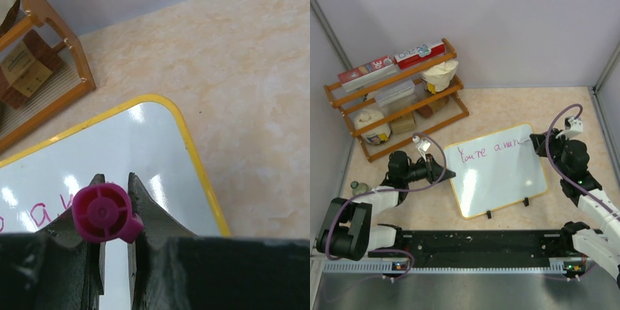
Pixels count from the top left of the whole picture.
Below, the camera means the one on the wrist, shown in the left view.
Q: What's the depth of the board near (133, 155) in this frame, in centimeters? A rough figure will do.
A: 21
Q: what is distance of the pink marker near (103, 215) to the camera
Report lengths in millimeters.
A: 75
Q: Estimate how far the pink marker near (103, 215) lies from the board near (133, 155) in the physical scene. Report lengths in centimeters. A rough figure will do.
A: 14
